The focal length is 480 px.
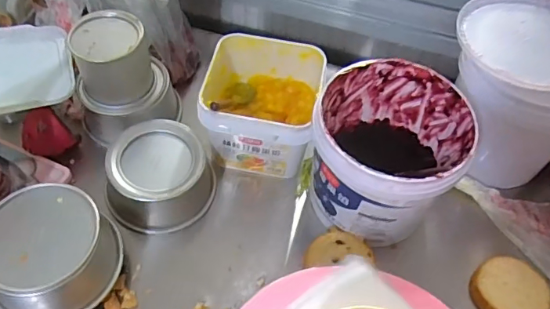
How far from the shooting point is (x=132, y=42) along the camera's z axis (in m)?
0.655

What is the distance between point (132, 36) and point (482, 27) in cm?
48.8

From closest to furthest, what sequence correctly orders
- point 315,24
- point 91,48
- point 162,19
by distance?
point 91,48 → point 162,19 → point 315,24

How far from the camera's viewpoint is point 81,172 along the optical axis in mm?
739

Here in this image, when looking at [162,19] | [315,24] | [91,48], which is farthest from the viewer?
[315,24]

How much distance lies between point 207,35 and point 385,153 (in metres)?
0.419

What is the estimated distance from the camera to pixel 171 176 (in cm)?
65.5

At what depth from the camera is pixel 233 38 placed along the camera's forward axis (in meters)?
0.738

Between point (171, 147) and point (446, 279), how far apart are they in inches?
16.95

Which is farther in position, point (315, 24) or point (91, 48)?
point (315, 24)

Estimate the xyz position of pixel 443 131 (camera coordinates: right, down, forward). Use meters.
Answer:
(0.234, -0.032, 0.666)

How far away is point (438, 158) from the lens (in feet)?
2.233

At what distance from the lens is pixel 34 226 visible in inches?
22.13

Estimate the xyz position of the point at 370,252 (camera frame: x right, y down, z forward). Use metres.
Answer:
(0.130, 0.132, 0.650)

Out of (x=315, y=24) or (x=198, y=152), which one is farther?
(x=315, y=24)

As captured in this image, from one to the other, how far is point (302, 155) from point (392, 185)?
8.51 inches

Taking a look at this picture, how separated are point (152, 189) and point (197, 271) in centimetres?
13.5

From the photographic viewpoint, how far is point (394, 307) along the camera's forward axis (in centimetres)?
47.3

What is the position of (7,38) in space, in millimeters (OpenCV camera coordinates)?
(-423, -184, 757)

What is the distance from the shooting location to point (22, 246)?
0.550 metres

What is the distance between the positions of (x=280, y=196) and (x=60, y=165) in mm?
333

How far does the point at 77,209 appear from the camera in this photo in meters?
0.578

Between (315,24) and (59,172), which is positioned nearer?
(59,172)
